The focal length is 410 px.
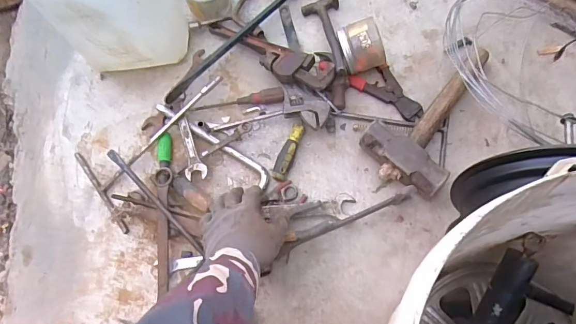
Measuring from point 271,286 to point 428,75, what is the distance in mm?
457

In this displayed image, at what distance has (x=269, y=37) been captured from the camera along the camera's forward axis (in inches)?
30.82

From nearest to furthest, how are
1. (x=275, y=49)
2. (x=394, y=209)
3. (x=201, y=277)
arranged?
(x=201, y=277)
(x=394, y=209)
(x=275, y=49)

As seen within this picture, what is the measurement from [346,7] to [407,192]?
388 mm

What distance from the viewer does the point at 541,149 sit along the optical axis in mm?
429

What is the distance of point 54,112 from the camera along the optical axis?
0.792 metres

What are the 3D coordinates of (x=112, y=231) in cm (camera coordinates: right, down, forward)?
(-29.3, 11.5, 68.4)

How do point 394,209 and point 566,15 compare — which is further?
point 566,15

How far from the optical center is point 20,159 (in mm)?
843

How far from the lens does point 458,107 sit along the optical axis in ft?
2.309

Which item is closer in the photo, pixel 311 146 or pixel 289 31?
pixel 311 146

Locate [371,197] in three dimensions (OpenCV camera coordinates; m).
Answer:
(0.134, 0.058, 0.658)

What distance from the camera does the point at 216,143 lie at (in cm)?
69.6

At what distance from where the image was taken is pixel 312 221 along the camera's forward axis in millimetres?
641

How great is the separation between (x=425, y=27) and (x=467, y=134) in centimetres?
22.2

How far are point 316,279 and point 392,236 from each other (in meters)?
0.135

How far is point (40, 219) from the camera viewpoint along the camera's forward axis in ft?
2.442

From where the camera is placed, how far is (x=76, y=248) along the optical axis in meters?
0.692

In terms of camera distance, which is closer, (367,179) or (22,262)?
(367,179)

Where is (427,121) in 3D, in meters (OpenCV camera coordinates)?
(0.222, -0.065, 0.652)

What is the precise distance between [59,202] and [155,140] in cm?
20.7

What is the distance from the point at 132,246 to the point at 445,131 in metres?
0.552

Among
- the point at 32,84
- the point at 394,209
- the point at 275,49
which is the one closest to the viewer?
the point at 394,209
